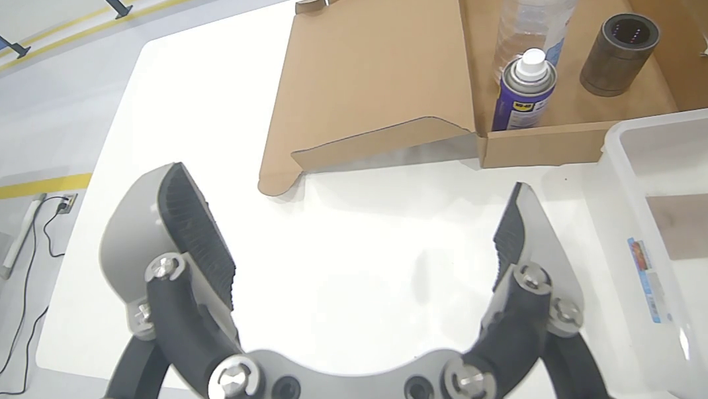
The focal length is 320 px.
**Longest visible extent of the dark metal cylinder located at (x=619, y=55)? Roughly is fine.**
around 8cm

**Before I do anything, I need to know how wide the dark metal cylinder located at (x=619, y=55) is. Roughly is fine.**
around 5cm

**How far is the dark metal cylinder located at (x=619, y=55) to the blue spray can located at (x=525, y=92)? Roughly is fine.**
around 12cm

